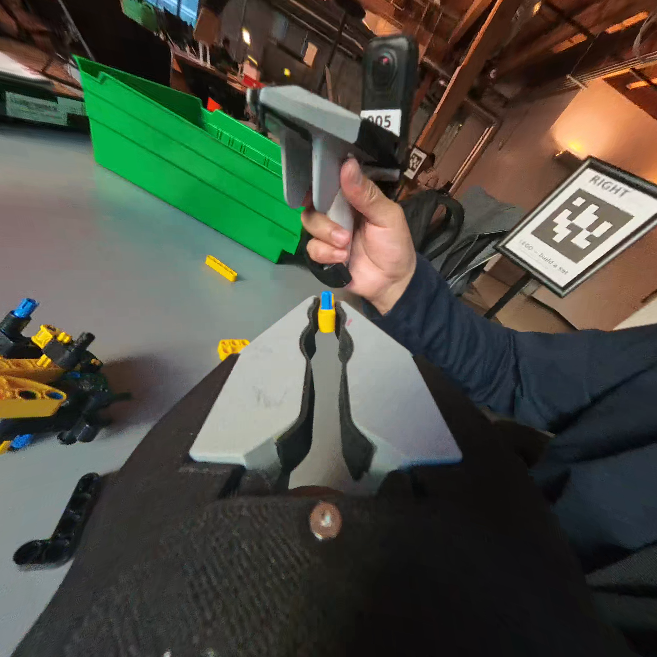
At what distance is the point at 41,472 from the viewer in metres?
0.121

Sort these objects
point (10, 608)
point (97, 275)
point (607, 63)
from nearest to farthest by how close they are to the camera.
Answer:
point (10, 608)
point (97, 275)
point (607, 63)

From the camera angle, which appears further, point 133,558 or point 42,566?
point 42,566

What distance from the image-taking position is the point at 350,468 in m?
0.176

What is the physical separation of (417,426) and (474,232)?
1.088 meters

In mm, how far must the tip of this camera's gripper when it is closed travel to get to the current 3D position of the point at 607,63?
5812

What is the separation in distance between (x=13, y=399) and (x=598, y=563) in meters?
0.367

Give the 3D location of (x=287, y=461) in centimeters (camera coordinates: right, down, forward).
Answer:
(-1.1, 3.5, 7.2)

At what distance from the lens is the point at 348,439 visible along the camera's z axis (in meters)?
0.076

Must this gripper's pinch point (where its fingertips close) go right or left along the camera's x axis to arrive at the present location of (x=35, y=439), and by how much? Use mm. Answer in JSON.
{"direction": "left", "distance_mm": 136}

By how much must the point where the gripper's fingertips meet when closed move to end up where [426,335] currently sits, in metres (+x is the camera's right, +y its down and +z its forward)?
(0.113, 0.023, 0.166)

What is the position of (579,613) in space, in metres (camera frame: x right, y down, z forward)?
(0.039, 0.044, 0.043)

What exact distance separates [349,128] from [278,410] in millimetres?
173

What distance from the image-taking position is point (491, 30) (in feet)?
8.532

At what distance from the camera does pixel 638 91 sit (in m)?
3.908

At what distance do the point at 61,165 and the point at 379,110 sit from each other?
35.7 centimetres

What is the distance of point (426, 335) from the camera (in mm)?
318

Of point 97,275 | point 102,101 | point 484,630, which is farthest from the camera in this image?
point 102,101

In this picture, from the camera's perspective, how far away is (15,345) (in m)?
0.120

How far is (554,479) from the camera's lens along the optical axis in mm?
257

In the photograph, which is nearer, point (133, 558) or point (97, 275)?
point (133, 558)

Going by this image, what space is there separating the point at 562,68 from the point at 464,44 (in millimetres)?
1606

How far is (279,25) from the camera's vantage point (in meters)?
4.901

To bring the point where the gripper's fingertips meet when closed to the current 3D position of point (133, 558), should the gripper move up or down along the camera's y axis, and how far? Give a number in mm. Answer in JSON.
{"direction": "down", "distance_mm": 53}

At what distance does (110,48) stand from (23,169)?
1.933 ft

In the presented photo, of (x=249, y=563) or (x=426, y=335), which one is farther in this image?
(x=426, y=335)

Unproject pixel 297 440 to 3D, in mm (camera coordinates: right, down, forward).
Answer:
(-8, 29, 71)
